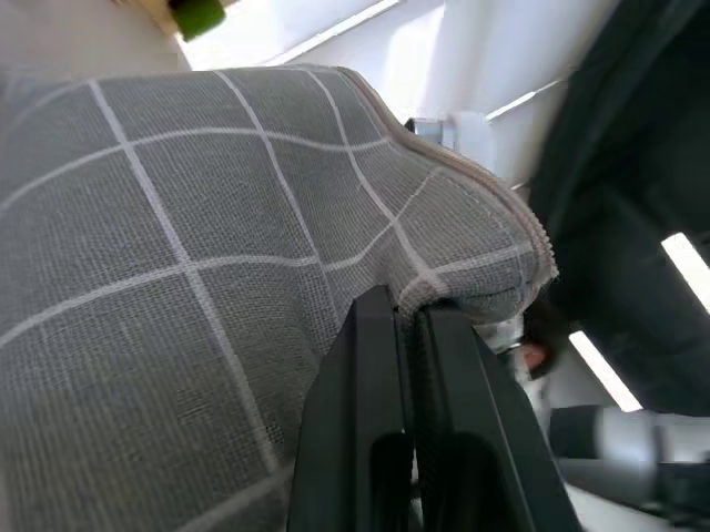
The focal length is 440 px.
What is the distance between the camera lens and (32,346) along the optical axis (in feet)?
0.256

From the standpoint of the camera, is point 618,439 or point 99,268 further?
point 618,439

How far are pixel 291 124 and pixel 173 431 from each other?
0.091 meters

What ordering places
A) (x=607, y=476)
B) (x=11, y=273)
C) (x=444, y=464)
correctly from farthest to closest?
(x=607, y=476)
(x=11, y=273)
(x=444, y=464)

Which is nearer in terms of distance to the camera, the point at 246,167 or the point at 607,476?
the point at 246,167

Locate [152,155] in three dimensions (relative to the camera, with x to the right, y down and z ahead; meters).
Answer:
(-0.048, -0.027, 0.103)

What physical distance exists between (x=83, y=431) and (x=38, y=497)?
11 millimetres

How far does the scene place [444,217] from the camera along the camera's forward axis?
10.4 cm

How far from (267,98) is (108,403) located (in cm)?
9.6

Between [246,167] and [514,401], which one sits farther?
[246,167]

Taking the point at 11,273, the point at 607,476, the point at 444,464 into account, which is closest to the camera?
the point at 444,464

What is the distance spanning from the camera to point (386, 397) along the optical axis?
6.4 cm

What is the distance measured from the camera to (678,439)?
299mm

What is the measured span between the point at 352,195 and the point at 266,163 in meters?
0.028

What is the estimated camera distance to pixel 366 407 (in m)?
0.063

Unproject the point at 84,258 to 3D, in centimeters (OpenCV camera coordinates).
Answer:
(-5.5, -0.2, 8.8)

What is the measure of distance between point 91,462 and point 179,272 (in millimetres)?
37

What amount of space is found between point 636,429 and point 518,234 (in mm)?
297

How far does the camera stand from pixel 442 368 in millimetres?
70

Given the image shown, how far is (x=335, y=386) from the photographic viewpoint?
0.227 feet

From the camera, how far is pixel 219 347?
83 millimetres

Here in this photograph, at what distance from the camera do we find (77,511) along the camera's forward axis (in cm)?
6.7

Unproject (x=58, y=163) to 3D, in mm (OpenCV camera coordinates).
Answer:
(-71, -25, 103)
